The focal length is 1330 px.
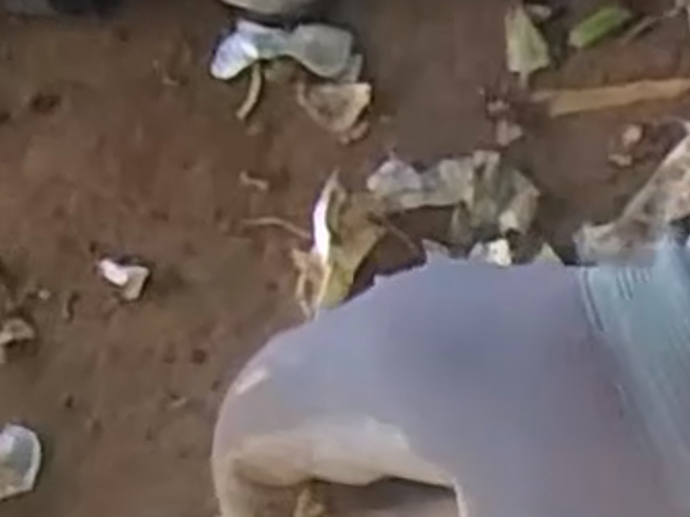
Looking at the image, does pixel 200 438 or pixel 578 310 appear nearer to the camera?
pixel 578 310

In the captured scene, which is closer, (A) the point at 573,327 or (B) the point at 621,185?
(A) the point at 573,327

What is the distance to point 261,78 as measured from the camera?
724 mm

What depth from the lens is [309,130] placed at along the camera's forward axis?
711 mm

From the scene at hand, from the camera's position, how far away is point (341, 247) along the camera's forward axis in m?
0.657

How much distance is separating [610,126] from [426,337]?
0.445 meters

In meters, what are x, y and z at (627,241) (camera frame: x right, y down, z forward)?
(0.141, -0.009, 0.658)

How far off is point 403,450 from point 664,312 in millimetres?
60

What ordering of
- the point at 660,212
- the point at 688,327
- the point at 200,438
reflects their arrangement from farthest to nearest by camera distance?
the point at 660,212, the point at 200,438, the point at 688,327

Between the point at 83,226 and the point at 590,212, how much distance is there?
0.258 m

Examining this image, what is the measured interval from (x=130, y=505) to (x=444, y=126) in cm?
26.1

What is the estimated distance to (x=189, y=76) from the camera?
723mm

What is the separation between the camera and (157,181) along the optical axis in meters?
0.697

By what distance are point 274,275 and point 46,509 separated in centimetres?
16.0

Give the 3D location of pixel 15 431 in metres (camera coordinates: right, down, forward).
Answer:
(-0.157, 0.083, 0.638)

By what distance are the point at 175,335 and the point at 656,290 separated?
417 millimetres

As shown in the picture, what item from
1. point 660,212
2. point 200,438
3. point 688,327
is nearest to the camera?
point 688,327

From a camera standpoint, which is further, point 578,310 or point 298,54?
point 298,54

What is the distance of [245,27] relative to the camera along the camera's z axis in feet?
2.418

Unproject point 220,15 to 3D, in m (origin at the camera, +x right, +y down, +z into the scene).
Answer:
(-0.068, -0.134, 0.746)

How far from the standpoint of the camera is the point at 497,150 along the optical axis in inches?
27.15

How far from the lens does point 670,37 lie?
70.8cm

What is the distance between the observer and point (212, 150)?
0.705 m
